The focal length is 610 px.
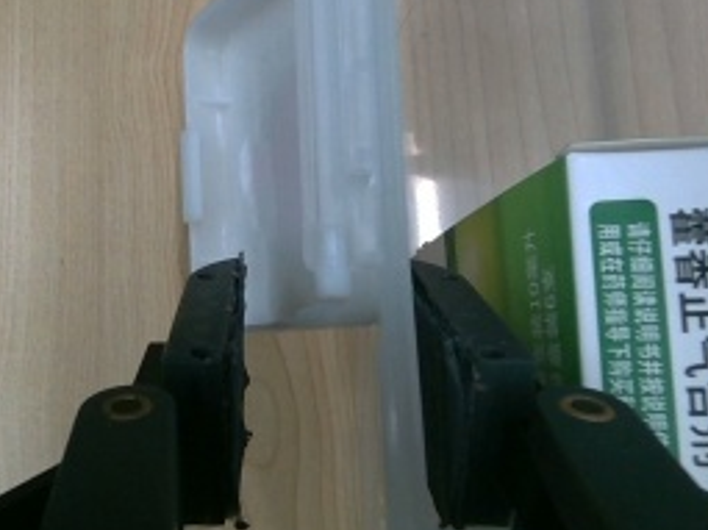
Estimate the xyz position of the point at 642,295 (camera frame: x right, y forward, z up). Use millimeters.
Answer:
(36, 83, -4)

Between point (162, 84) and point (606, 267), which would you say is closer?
point (606, 267)

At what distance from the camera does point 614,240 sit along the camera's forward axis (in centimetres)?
8.3

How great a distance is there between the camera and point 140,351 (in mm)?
168

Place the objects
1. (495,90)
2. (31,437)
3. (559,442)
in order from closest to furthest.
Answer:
1. (559,442)
2. (31,437)
3. (495,90)

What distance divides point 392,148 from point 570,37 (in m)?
0.136

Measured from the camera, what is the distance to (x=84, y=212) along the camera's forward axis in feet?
0.561

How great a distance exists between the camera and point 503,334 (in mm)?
77

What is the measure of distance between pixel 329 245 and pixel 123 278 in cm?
11.3

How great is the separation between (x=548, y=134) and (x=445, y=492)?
5.35 inches

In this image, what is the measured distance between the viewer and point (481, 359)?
71 millimetres

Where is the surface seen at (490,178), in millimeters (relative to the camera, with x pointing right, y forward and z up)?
(39, 184, 25)

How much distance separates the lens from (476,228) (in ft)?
0.335

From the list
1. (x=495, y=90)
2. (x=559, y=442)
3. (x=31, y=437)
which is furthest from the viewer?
(x=495, y=90)

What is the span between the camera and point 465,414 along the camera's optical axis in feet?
0.238

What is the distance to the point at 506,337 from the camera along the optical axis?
0.076 metres

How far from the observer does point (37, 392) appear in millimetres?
163

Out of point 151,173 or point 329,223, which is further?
point 151,173

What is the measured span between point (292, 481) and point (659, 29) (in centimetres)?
17.2

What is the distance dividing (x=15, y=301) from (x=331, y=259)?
5.28 inches

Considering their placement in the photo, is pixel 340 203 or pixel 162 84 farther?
pixel 162 84

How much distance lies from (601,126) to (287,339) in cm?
11.2

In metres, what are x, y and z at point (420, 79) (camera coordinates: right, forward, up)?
(0.019, 0.186, 0.056)
